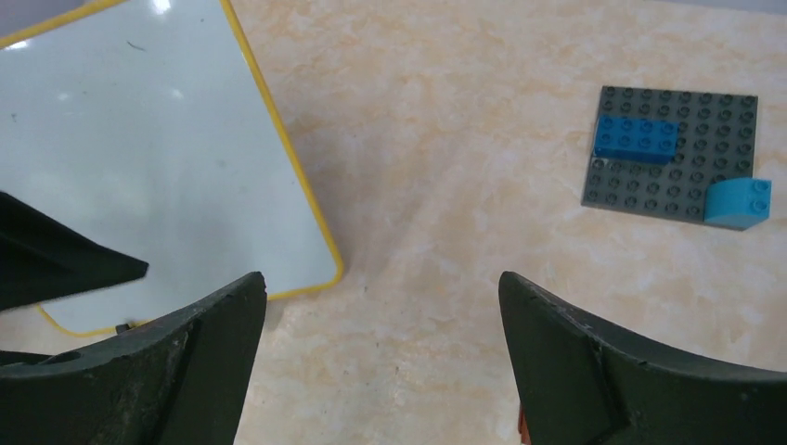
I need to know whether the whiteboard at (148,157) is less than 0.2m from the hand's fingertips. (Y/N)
N

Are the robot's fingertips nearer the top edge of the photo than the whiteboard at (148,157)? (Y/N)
N

